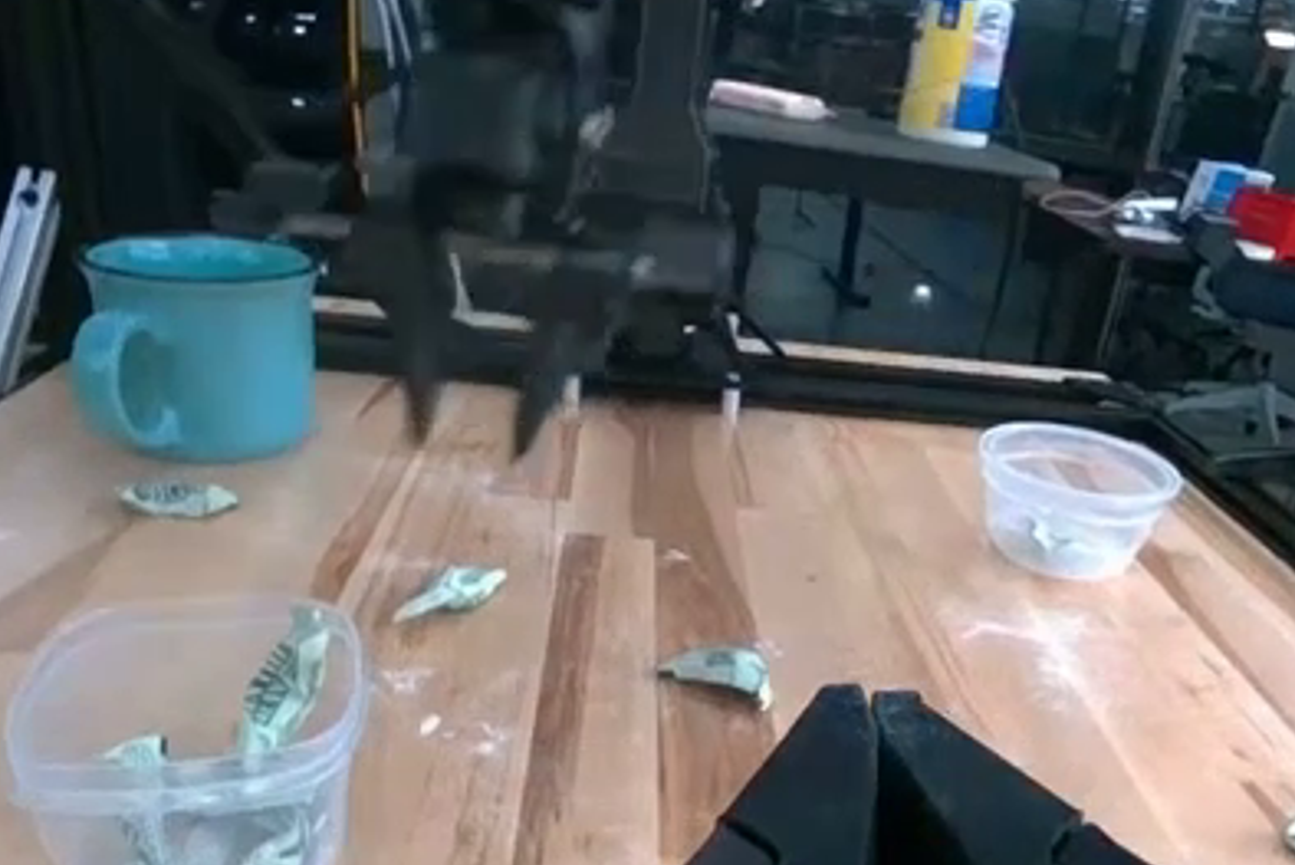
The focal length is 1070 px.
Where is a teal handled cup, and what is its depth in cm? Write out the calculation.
Location: (195, 340)
Edges: (73, 346), (313, 346)
Size in the image = 313 - 73 = 240 px
True size ≈ 11.1 cm
Distance = focal length × true size / size in the image = 1070 × 11.1 / 240 = 49.5 cm
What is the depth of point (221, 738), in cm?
33.6
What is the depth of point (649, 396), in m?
0.736
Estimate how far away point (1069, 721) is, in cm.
43.4
